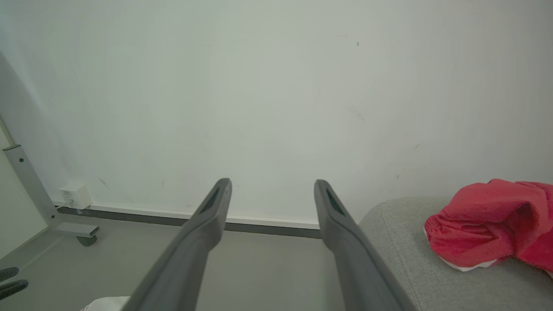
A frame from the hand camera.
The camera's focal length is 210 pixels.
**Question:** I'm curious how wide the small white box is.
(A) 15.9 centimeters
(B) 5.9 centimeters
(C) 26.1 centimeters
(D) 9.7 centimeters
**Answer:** D

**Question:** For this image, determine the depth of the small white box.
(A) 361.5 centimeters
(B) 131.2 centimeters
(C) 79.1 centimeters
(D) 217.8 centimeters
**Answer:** C

